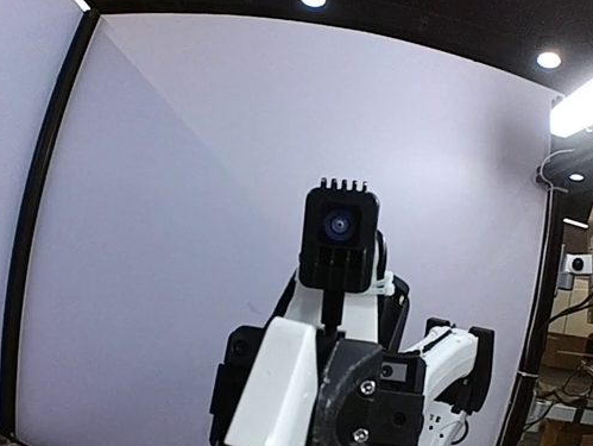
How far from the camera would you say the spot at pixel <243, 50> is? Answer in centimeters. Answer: 74.4
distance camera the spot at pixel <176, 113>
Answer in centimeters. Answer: 74.1
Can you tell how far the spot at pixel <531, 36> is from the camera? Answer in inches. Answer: 87.9
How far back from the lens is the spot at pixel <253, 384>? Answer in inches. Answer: 3.3
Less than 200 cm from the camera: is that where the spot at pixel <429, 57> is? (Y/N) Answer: Y
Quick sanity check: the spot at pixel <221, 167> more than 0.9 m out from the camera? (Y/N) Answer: N
